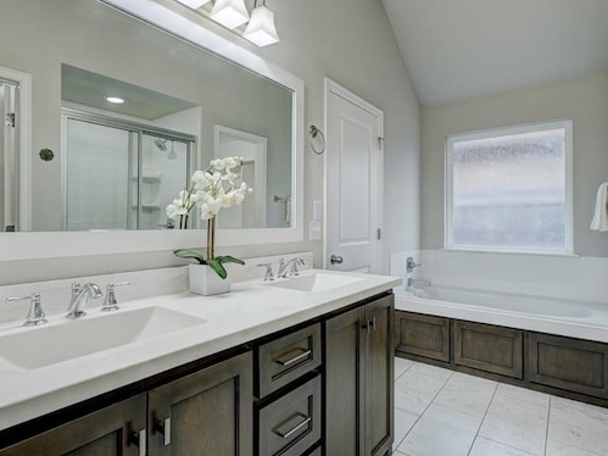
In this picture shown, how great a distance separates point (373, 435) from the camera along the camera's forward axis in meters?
1.68

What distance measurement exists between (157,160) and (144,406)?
100 centimetres

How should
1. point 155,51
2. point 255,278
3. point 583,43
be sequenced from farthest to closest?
1. point 583,43
2. point 255,278
3. point 155,51

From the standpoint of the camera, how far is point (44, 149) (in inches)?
46.0

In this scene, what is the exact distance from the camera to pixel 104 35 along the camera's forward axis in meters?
1.32

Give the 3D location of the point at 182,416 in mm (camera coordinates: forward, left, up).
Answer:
(875, 284, -437)

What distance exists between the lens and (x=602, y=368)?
2431 millimetres

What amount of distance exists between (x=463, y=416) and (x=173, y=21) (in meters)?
2.53

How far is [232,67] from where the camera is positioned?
184 cm

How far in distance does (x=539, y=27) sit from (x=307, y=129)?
88.1 inches

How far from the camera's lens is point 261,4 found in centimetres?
188

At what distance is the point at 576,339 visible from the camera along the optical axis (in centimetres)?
250

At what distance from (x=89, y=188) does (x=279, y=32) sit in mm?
1376

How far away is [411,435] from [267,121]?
1.84m

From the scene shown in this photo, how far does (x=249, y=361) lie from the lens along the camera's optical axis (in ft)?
3.42

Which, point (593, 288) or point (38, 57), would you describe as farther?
point (593, 288)

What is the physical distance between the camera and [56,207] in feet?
3.88

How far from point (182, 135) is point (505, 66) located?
3.12 meters

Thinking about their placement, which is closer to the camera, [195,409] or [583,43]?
[195,409]

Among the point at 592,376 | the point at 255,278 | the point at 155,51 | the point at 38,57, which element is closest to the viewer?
the point at 38,57

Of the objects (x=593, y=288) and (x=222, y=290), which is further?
(x=593, y=288)

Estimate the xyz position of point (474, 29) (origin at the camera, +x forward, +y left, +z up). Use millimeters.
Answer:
(3255, -1412, 1647)

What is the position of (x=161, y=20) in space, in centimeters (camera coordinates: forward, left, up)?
(148, 56, 81)
